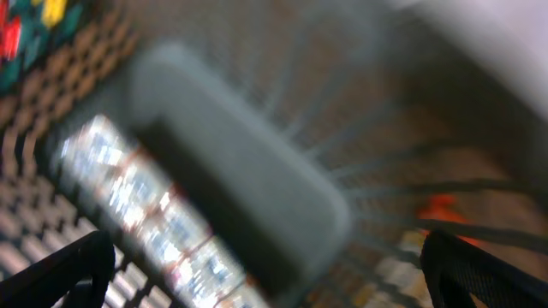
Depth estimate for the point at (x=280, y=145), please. about 37.4 centimeters
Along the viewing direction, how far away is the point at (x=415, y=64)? about 39.9 centimeters
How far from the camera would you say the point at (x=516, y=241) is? about 40.6 centimeters
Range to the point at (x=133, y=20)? about 38.2 centimeters
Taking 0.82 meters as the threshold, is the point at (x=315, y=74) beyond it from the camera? no
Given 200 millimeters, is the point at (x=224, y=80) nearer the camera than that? no
